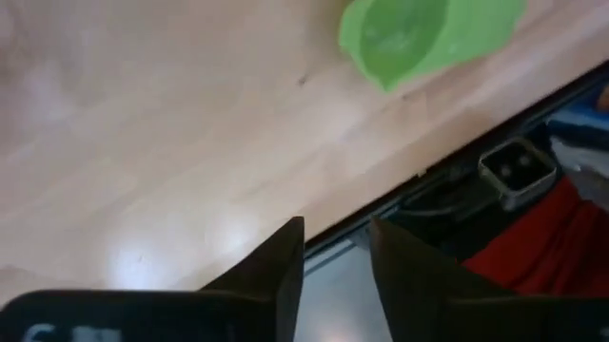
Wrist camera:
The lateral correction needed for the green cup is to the right.
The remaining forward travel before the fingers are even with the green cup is 3.0 inches.
